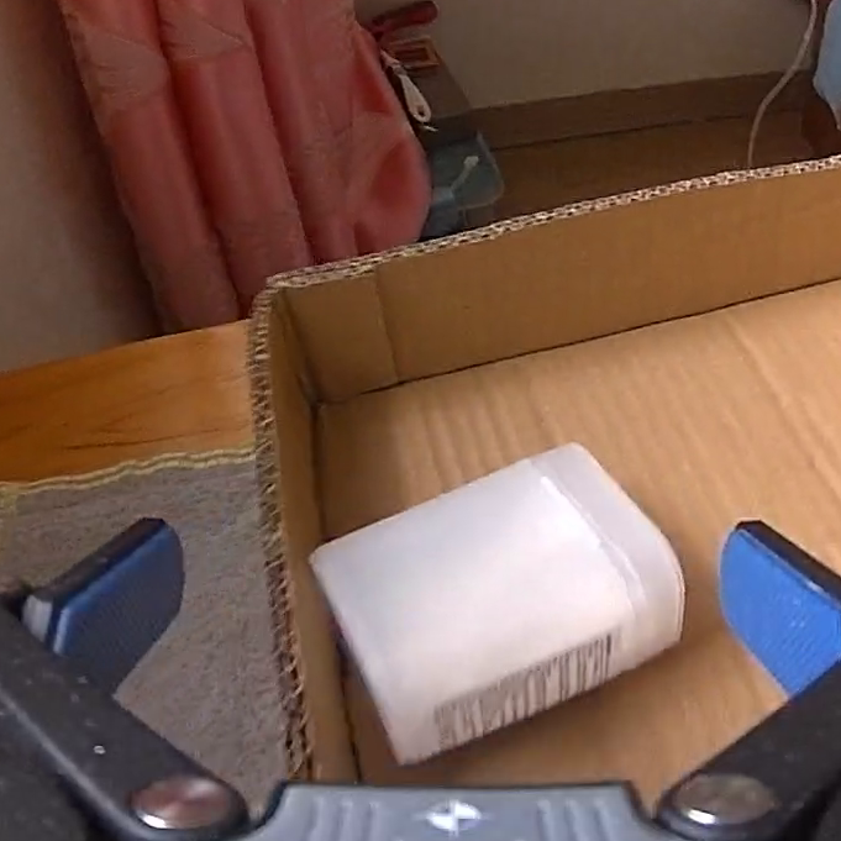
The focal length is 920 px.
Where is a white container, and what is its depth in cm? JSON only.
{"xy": [514, 592], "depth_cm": 22.4}
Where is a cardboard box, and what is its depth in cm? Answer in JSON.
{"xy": [830, 351], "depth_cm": 33.2}
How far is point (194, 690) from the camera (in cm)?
26.6
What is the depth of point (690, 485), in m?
0.297
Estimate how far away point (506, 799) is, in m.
0.061
